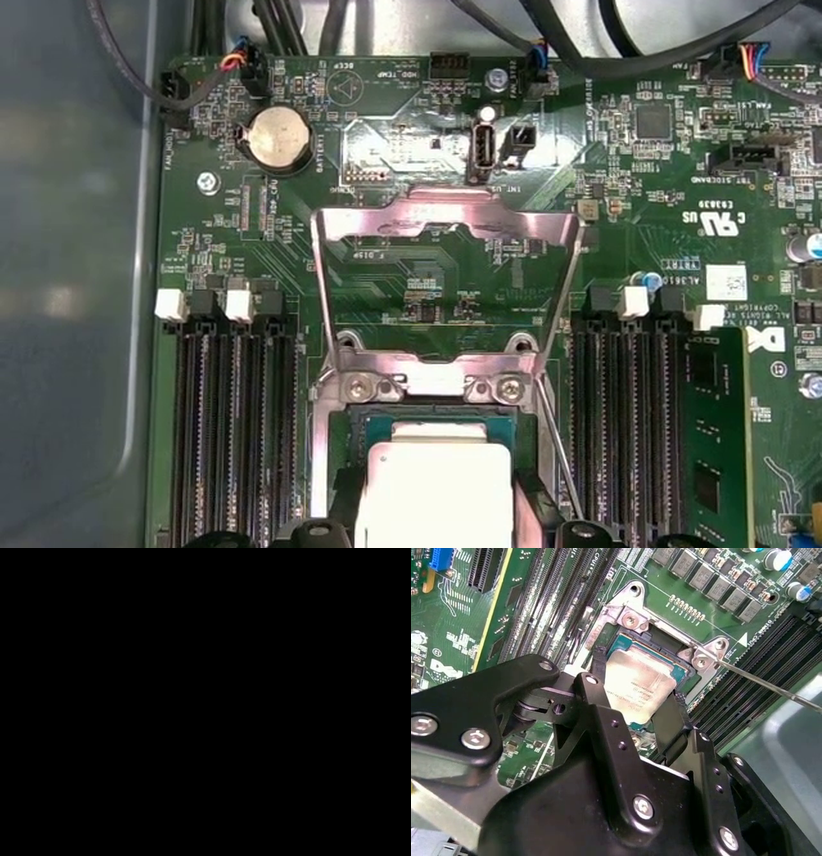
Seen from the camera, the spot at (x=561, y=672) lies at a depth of 0.116 m.
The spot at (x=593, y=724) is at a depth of 0.083 m.
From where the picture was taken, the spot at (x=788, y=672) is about 0.147 m away.
